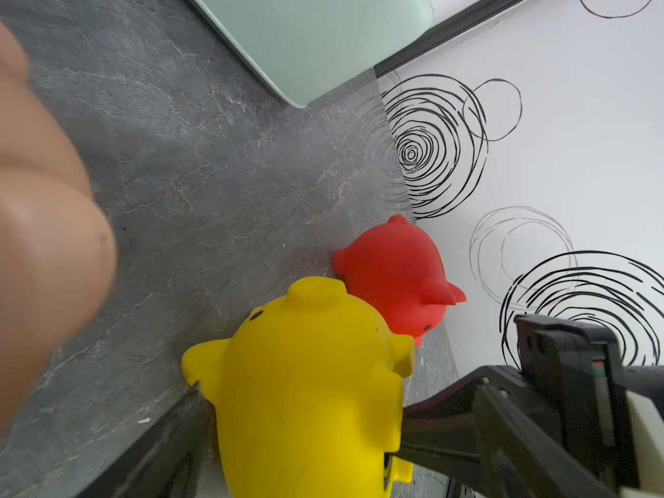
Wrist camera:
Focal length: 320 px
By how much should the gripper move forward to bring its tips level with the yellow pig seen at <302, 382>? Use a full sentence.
Ignoring sideways offset, the yellow pig seen at <302, 382> is ahead of the fingertips along the gripper's pointing direction by 2.8 cm.
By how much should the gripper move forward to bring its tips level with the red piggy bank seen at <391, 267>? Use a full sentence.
Ignoring sideways offset, the red piggy bank seen at <391, 267> is ahead of the fingertips along the gripper's pointing direction by 18.6 cm.
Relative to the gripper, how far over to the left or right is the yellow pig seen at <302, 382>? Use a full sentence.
I need to move sideways to line up with the yellow pig seen at <302, 382>, and the move is 1.5 cm left.
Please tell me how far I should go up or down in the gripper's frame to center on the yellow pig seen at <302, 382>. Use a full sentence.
The TCP, moving up or down in the gripper frame to center on the yellow pig seen at <302, 382>, needs to go 3.0 cm down.
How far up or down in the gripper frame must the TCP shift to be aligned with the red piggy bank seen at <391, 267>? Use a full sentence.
In the gripper's own frame, the vertical correction needed to align with the red piggy bank seen at <391, 267> is 8.9 cm down.
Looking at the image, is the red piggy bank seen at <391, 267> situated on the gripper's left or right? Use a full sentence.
Horizontally, the red piggy bank seen at <391, 267> is offset from the gripper to the right.
